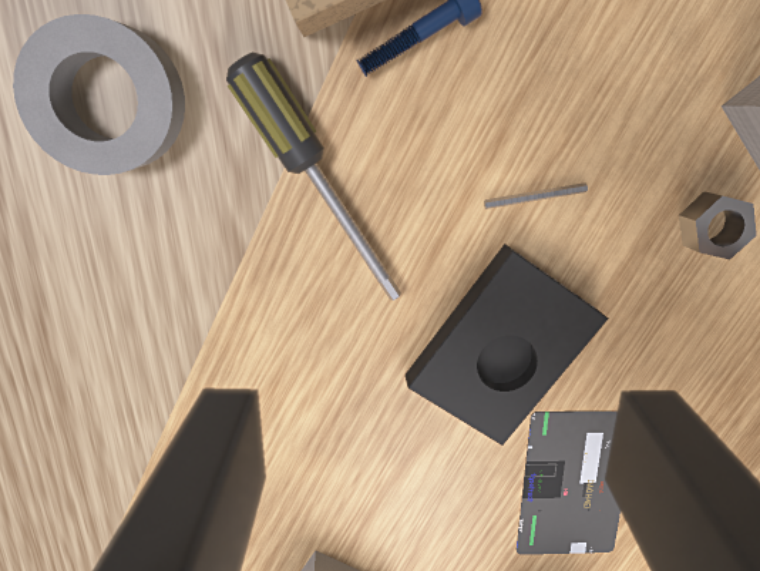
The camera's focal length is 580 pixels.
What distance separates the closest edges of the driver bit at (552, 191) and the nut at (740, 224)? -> 46 mm
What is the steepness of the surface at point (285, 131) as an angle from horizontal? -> 7°
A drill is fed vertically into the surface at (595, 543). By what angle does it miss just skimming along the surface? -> 90°
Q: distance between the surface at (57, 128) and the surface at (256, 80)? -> 77 mm
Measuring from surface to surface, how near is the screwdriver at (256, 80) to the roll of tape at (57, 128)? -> 20 mm
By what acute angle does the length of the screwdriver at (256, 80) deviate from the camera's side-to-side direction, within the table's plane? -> 58°
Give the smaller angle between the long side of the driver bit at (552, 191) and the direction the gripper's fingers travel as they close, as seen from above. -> 9°
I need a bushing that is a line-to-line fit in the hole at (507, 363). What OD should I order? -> 28 mm
